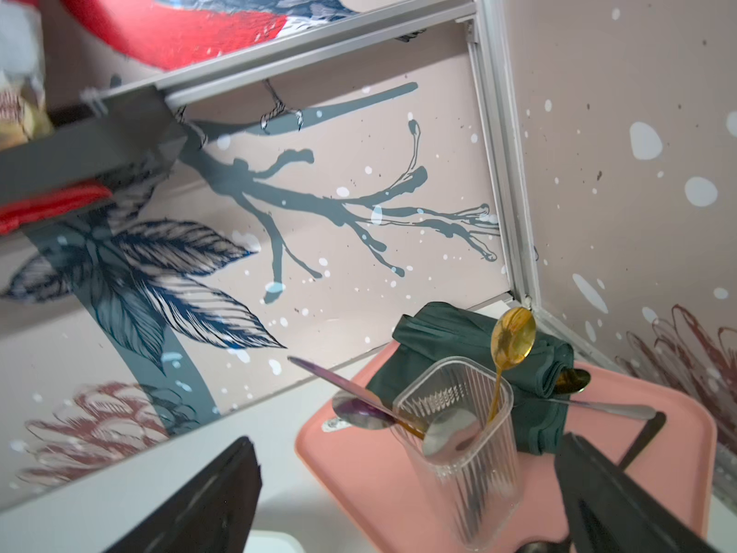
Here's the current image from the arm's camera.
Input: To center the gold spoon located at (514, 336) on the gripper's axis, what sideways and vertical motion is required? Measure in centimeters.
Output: You'd move 8.7 cm right and 6.8 cm down.
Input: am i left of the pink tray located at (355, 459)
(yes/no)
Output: no
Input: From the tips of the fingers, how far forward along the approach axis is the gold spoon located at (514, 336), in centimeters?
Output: Still 14.4 cm.
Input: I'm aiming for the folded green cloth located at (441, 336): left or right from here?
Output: That's right.
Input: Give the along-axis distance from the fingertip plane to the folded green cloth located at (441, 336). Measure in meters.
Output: Looks like 0.317 m.
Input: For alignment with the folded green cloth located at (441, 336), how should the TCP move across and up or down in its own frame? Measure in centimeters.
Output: Move 5.1 cm right and 19.9 cm down.
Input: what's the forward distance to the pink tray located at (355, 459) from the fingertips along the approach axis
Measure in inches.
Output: Looks like 6.7 in.
